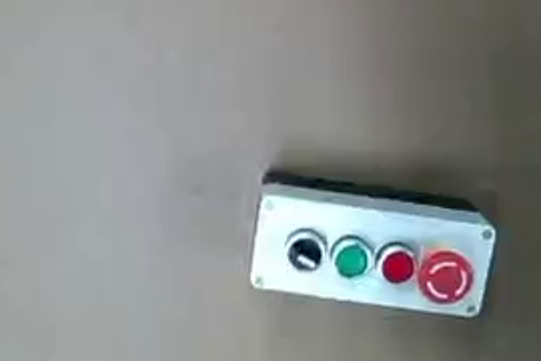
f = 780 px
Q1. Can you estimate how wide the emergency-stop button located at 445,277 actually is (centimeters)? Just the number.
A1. 3.8

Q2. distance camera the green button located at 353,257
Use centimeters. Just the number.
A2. 55.2

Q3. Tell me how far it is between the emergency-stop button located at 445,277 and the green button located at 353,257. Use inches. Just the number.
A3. 2.6

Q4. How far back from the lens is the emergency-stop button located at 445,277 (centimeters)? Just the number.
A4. 54.4

